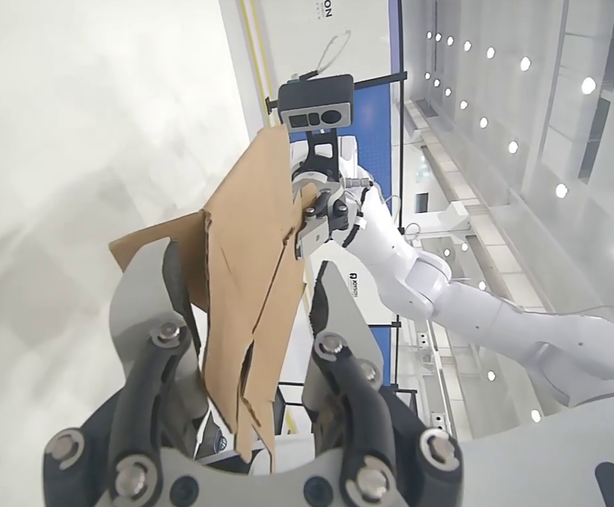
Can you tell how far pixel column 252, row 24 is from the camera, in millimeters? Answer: 2547 millimeters
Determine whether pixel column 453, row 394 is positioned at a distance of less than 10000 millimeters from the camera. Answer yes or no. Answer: yes
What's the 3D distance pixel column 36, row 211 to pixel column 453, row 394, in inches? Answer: 243.7 inches
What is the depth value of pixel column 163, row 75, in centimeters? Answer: 32.6 centimeters
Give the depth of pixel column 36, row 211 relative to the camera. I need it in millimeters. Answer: 172 millimeters
